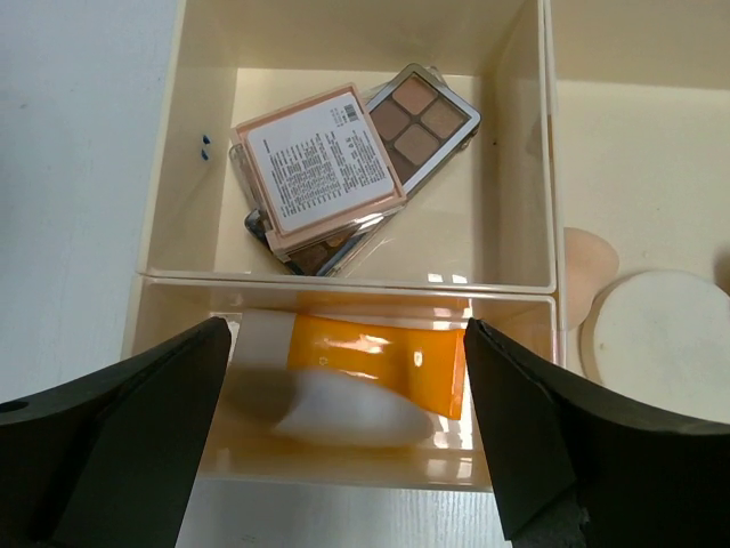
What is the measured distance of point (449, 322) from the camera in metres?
0.233

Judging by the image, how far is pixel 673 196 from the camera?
25.6 cm

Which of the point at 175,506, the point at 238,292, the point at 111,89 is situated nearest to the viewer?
the point at 175,506

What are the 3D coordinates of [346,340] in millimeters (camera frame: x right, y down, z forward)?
(-10, 30, 226)

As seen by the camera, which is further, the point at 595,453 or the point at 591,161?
the point at 591,161

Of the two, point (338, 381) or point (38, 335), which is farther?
point (38, 335)

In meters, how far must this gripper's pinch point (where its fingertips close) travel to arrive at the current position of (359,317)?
0.081

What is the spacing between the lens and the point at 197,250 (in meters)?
0.224

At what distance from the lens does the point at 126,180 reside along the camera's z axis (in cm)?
26.0

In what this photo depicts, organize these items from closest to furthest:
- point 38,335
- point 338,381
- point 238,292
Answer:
point 238,292 < point 338,381 < point 38,335

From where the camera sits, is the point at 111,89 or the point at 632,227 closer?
the point at 632,227

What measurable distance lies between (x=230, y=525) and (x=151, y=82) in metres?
0.259

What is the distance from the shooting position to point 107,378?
9.3 cm

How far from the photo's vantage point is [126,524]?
0.088m

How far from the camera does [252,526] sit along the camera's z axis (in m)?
0.224

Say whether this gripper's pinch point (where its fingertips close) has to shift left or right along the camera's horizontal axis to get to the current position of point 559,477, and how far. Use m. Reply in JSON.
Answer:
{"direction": "right", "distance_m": 0.042}

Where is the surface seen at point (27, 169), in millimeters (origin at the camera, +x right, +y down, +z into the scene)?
(-200, -66, 262)

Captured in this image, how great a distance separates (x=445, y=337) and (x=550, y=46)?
5.67 inches

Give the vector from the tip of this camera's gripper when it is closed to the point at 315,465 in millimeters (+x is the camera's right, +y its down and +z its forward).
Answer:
(-14, 59, 34)

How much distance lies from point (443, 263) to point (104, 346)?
191 mm

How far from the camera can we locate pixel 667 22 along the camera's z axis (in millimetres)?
224

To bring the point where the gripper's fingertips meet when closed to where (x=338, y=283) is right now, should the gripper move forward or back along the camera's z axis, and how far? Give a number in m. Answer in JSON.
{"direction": "forward", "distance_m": 0.028}

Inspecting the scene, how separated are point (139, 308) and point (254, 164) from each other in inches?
3.54

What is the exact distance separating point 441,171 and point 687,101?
15.8 cm

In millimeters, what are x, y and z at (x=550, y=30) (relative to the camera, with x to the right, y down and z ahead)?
(83, -113, 199)

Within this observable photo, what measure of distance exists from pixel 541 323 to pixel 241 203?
172 mm

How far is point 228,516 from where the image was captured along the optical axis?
0.739ft
